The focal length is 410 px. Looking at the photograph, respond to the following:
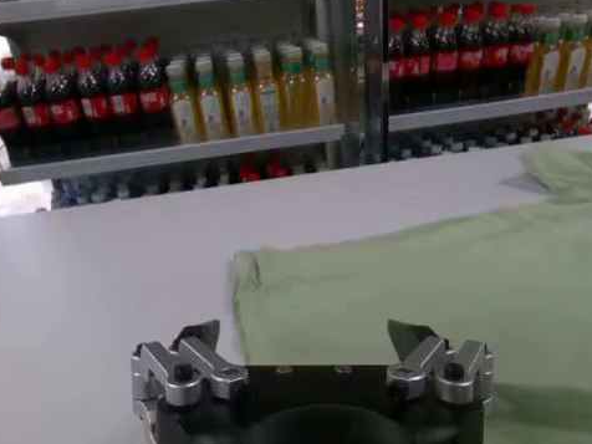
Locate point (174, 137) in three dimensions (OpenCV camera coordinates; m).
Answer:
(-0.315, -0.219, 1.056)

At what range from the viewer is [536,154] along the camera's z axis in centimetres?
53.7

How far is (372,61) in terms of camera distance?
94.6cm

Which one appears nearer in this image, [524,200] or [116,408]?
[116,408]

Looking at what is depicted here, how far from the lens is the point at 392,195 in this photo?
49.3 cm

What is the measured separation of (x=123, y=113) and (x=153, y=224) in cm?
64.1

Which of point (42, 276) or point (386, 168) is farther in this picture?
point (386, 168)

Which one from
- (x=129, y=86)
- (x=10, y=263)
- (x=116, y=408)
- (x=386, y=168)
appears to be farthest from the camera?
(x=129, y=86)

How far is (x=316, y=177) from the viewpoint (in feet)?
1.84

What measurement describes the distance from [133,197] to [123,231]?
0.77 m

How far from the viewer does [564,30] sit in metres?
1.12

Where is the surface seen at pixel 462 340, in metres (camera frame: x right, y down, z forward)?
(0.111, 0.079, 0.277)

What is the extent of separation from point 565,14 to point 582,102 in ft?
0.81

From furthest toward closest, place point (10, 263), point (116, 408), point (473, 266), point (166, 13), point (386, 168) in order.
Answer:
point (166, 13)
point (386, 168)
point (10, 263)
point (473, 266)
point (116, 408)

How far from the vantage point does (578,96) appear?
115.3 cm

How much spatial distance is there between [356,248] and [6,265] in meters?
0.36

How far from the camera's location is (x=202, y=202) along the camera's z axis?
51.6 cm

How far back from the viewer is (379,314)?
30.8 centimetres

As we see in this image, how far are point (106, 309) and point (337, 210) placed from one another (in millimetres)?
258

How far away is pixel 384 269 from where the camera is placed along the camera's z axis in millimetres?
358

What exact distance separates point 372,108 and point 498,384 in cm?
82.2

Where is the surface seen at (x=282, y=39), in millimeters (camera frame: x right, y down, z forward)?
(-39, -536, 1212)
